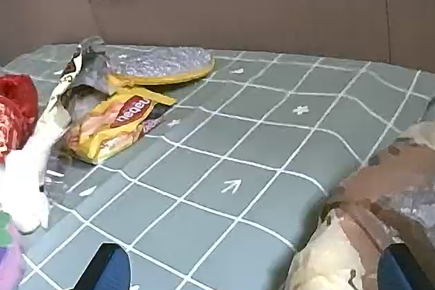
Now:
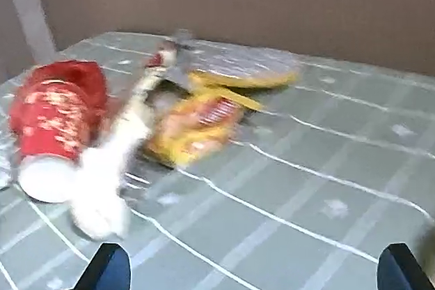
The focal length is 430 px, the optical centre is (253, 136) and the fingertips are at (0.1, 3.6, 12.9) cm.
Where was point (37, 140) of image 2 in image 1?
out of view
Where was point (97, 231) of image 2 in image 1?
[27, 226]
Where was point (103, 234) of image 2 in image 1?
[33, 228]
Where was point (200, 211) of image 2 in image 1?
[113, 199]
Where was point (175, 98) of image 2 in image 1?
[95, 101]
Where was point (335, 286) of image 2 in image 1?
[231, 256]
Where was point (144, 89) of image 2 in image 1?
[58, 94]
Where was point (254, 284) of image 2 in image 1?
[159, 259]
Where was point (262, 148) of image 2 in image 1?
[171, 139]
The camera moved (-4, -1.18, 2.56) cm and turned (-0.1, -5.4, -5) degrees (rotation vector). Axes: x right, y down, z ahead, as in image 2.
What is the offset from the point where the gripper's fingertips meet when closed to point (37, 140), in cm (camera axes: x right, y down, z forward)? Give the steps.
Same point in image 1: out of view, so can't triangulate
Depth ≈ 28.9 cm
Right of the camera ≈ -15.9 cm
Down from the camera ≈ 0.3 cm
From the fingertips = (right, down, depth) − fingertips = (-15.9, 0.3, 28.9) − (0.1, 3.6, 12.9) = (-16.0, -3.3, 16.0) cm
If I closed now, would that point be between the fingertips? no
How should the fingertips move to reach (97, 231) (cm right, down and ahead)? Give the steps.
Same point in image 1: (27, 226)
Lens distortion: too large to triangulate
Depth ≈ 25.6 cm
Right of the camera ≈ -9.9 cm
Down from the camera ≈ 6.0 cm
From the fingertips = (right, down, depth) − fingertips = (-9.9, 6.0, 25.6) − (0.1, 3.6, 12.9) = (-10.0, 2.4, 12.7) cm
If I closed now, would that point be between the fingertips? no
